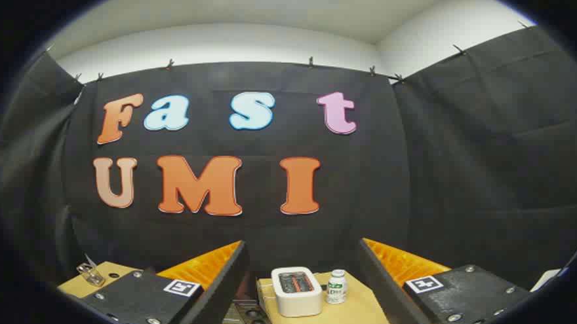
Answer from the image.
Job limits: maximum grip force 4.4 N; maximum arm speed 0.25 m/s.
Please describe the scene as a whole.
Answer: A wide-angle camera looks out between two gripper jaws with orange inner surfaces and black-and-white square markers. Beyond them, a white container and a small white bottle with a green label stand on a yellowish surface. Dark cloth hangs behind, decorated with large letters in orange, blue, pink and other colours.
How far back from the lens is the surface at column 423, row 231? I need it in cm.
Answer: 76.2
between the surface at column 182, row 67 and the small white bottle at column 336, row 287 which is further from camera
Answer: surface at column 182, row 67
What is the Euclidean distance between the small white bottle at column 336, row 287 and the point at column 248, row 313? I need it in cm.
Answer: 26.6
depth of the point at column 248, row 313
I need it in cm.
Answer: 36.9
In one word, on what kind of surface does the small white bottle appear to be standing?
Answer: Table
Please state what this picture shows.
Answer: The picture shows a gripper's two jaws in front of a table holding a white container and a small bottle, with colourful letters mounted on a dark backdrop behind them.
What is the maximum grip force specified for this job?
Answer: The maximum grip force specified is 4.4 N.
